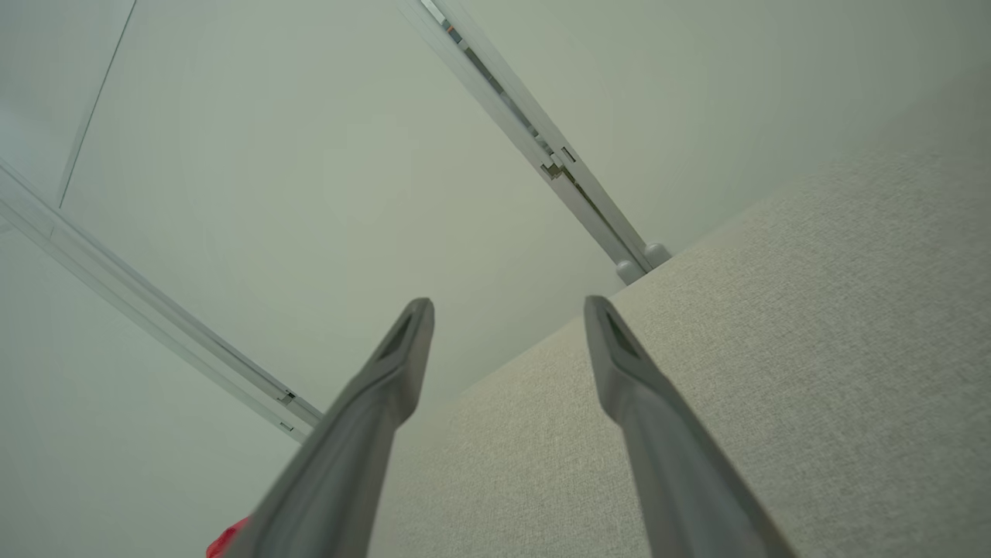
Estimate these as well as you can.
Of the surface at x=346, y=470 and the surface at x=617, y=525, the surface at x=617, y=525 is lower.
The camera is 22 cm above the table.
